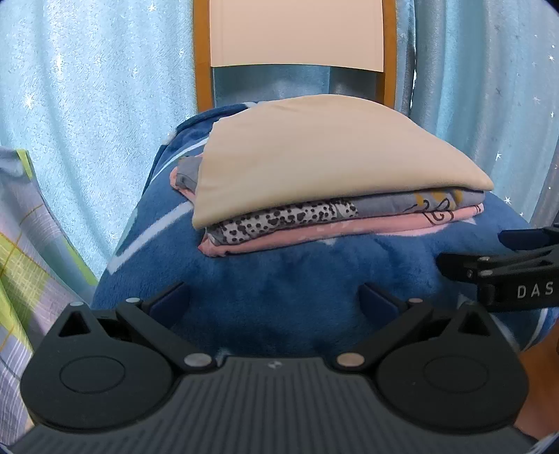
distance camera the spot at (374, 345)
(Unit: m) Tell me briefly. -> From the lens, the spot at (374, 345) is about 0.065 m away.
distance camera the spot at (341, 155)
(Unit: m) Tell me briefly. -> From the lens, the spot at (341, 155) is about 0.199 m away.
distance camera the blue blanket at (279, 286)
(Unit: m) Tell me briefly. -> From the lens, the blue blanket at (279, 286) is about 0.151 m away.
